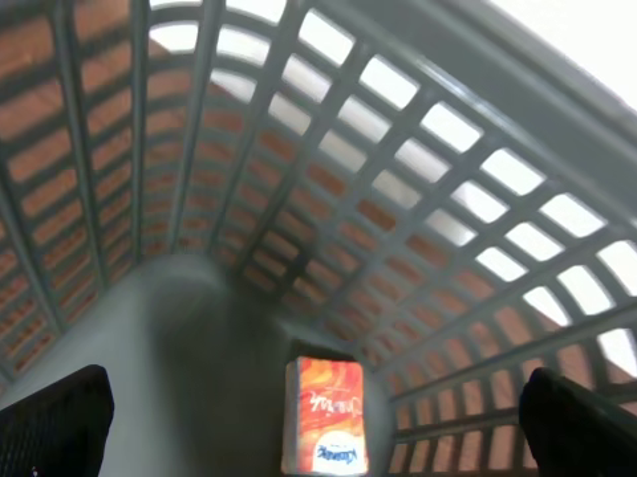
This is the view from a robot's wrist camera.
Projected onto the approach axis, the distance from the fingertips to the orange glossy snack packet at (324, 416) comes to 13.2 cm.
